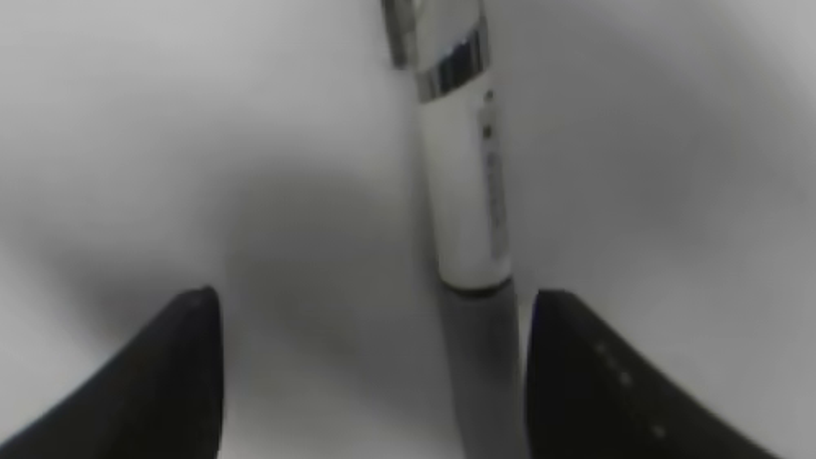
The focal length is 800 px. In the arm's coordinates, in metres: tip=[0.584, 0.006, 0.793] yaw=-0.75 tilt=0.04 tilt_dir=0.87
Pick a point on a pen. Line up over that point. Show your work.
Pen: at (462, 196)
Where the gripper would land: (370, 302)
Gap right in the image ≈ 0.014 m
Gap up in the image ≈ 0.022 m
Image right, in the arm's axes = (cos(yaw), sin(yaw)) = (cos(-0.75), sin(-0.75)) = (0.732, -0.682)
Image up, in the arm's axes = (-sin(yaw), cos(yaw)) = (0.682, 0.732)
Move = gap right × image right + gap up × image up = 0.014 × (0.732, -0.682) + 0.022 × (0.682, 0.732) = (0.025, 0.007) m
New position = tip + move = (0.584, 0.006) + (0.025, 0.007) = (0.609, 0.013) m
Length of the move = √(0.025² + 0.007²) = 0.026 m
Already lined up (within 0.02 m)? 0.026 ≥ 0.02, so no
